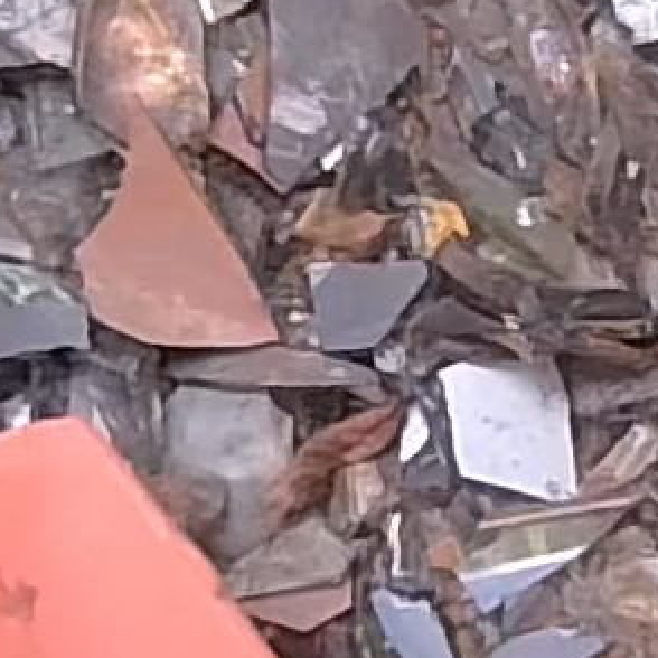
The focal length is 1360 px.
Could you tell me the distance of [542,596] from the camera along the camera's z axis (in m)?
0.601

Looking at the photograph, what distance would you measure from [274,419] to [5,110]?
0.187 metres

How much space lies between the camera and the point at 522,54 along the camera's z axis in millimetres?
685

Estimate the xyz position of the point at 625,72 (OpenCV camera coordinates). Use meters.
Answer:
(0.147, -0.127, 0.661)

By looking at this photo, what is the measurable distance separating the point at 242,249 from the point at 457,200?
10.1cm

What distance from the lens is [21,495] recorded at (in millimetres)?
467

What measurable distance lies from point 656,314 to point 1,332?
0.292 m

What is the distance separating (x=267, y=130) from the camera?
2.068 ft

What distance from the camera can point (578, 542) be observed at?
1.993 ft

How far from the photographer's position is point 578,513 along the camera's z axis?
0.609 m

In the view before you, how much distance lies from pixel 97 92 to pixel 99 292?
0.091 metres

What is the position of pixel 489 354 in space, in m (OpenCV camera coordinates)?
(0.073, 0.012, 0.620)

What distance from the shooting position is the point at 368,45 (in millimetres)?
635

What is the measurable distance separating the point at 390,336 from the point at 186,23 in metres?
0.173

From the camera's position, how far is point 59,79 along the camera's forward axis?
635mm

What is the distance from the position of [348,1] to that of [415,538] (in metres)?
0.249

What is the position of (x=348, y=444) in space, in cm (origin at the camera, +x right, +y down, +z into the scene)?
(0.9, 5.3, 63.3)

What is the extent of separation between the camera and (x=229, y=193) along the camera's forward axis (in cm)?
64.3
